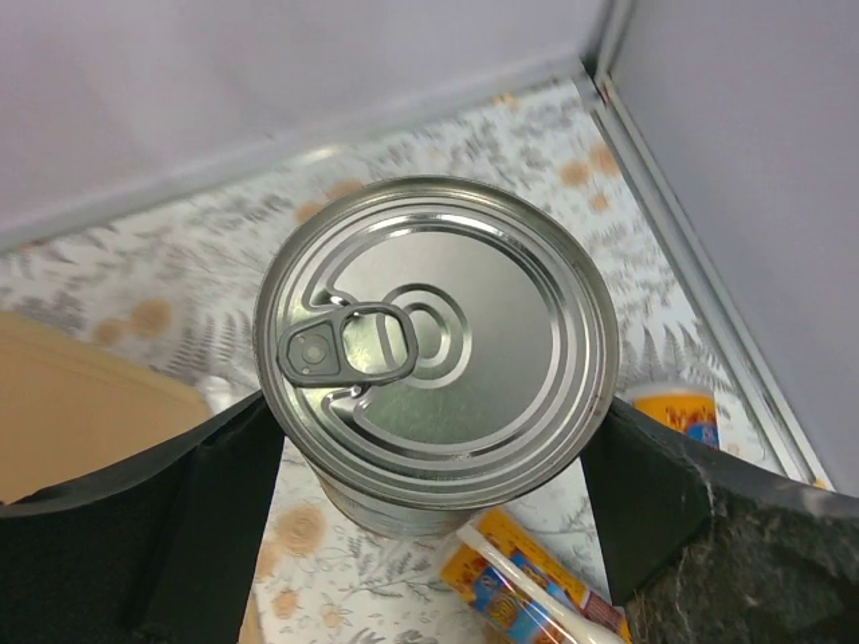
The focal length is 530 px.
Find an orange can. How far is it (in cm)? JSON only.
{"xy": [685, 408], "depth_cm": 37.3}
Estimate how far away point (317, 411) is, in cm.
10.5
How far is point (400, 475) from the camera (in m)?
0.102
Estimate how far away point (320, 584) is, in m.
0.407
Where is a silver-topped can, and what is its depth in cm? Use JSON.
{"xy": [436, 325], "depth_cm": 11.5}
